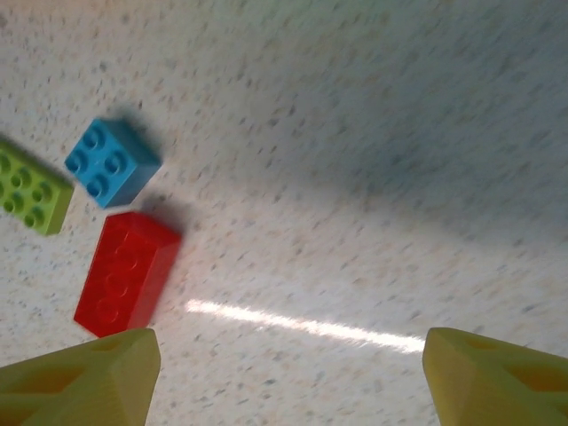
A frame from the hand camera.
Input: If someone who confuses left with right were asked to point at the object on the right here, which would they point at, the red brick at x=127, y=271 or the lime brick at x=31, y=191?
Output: the lime brick
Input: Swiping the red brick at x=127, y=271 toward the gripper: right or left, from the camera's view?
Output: right
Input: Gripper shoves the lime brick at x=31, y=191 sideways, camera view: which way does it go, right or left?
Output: left
